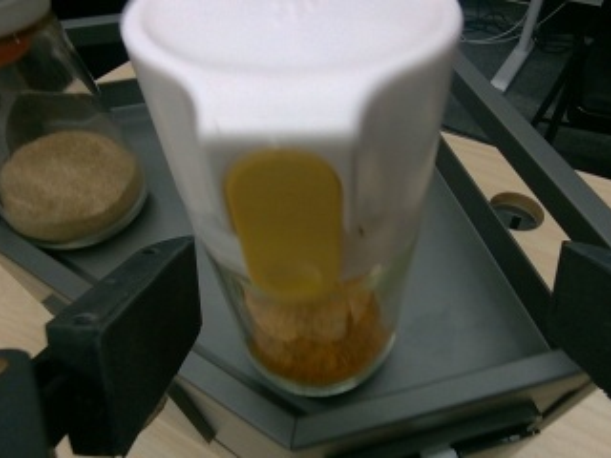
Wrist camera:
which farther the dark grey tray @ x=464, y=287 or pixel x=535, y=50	Pixel x=535, y=50.
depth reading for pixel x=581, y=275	0.080 m.
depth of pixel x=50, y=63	0.172 m.
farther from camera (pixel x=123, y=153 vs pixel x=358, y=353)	Pixel x=123, y=153.
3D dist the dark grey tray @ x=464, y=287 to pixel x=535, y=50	2.538 m.
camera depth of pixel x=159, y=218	0.223 m.
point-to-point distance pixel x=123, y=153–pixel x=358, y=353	0.150 m.
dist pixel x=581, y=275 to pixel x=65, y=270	0.192 m.
